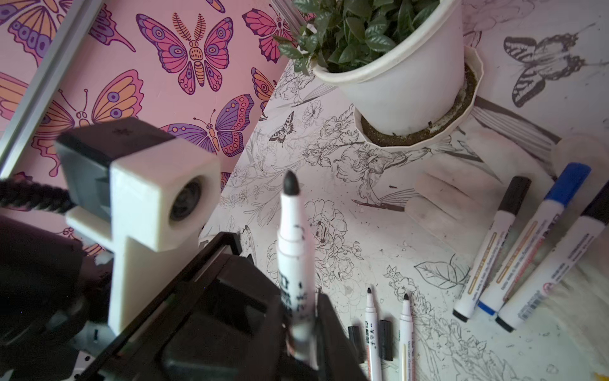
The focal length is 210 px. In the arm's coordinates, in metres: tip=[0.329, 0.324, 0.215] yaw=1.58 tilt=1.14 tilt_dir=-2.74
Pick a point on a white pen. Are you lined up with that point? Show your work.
White pen: at (295, 238)
Going straight down, the gripper lands at: (418, 318)
Offset right in the image ≈ 0.020 m (measured parallel to the ground, though from here the point appears left of the landing spot)
Offset up in the image ≈ 0.018 m
Image right, in the arm's axes = (cos(yaw), sin(yaw)) = (cos(1.58), sin(1.58)) = (-0.009, 1.000)
Image up, in the arm's axes = (-sin(yaw), cos(yaw)) = (-1.000, -0.009)
Move = offset right × image right + offset up × image up = 0.020 × (-0.009, 1.000) + 0.018 × (-1.000, -0.009) = (-0.018, 0.020) m
Goal = tip + move = (0.329, 0.324) + (-0.018, 0.020) = (0.311, 0.344) m
Length of the move = √((-0.018)² + 0.020²) = 0.027 m
Lined up (within 0.02 m)? 0.027 ≥ 0.02, so no
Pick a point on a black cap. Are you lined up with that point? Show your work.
Black cap: at (514, 195)
Going straight down, the gripper lands at: (418, 318)
Offset right in the image ≈ 0.113 m
Offset up in the image ≈ 0.093 m
Image right, in the arm's axes = (cos(yaw), sin(yaw)) = (cos(1.58), sin(1.58)) = (-0.009, 1.000)
Image up, in the arm's axes = (-sin(yaw), cos(yaw)) = (-1.000, -0.009)
Move = offset right × image right + offset up × image up = 0.113 × (-0.009, 1.000) + 0.093 × (-1.000, -0.009) = (-0.094, 0.112) m
Goal = tip + move = (0.329, 0.324) + (-0.094, 0.112) = (0.235, 0.436) m
Length of the move = √((-0.094)² + 0.112²) = 0.146 m
Lined up (within 0.02 m)? 0.146 ≥ 0.02, so no
